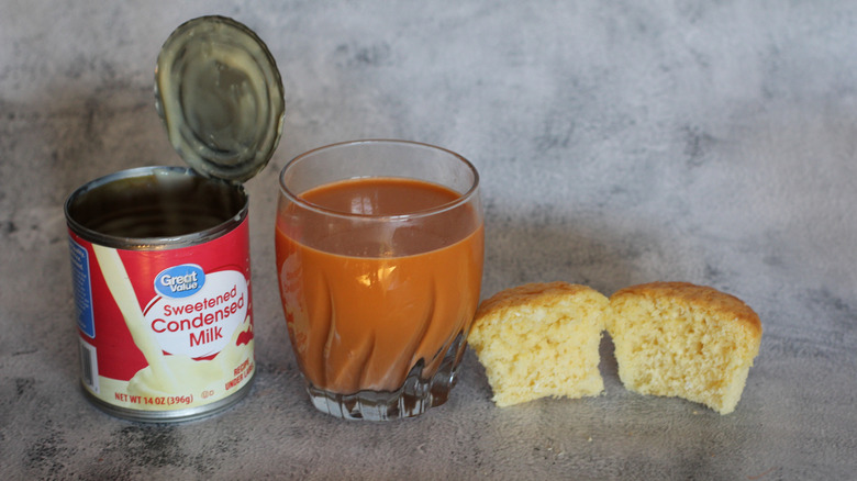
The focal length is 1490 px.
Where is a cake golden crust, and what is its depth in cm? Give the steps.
Location: (697, 300)
Edge pixels: (616, 291), (758, 316)
Size in the image = sqrt((758 - 616)^2 + (316 - 291)^2) = 144 px
Actual size ≈ 6.0 cm
Distance = focal length * actual size / size in the image = 1490 * 6.0 / 144 = 62.1 cm
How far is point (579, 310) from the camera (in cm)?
62.5
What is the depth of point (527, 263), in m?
0.757
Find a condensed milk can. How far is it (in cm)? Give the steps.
Location: (177, 237)
Edge pixels: (137, 418), (226, 20)
Size in the image = sqrt((226 - 137)^2 + (418 - 20)^2) = 408 px
Actual size ≈ 16.6 cm
Distance = focal length * actual size / size in the image = 1490 * 16.6 / 408 = 60.6 cm
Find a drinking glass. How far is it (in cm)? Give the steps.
Location: (379, 272)
Edge pixels: (377, 420), (381, 141)
Size in the image = sqrt((381 - 377)^2 + (420 - 141)^2) = 279 px
Actual size ≈ 11.3 cm
Distance = focal length * actual size / size in the image = 1490 * 11.3 / 279 = 60.3 cm
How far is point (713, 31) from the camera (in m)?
0.768
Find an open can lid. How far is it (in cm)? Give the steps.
Location: (219, 97)
Edge pixels: (199, 18), (243, 180)
Size in the image = sqrt((243 - 199)^2 + (180 - 18)^2) = 168 px
Actual size ≈ 6.9 cm
Distance = focal length * actual size / size in the image = 1490 * 6.9 / 168 = 61.2 cm
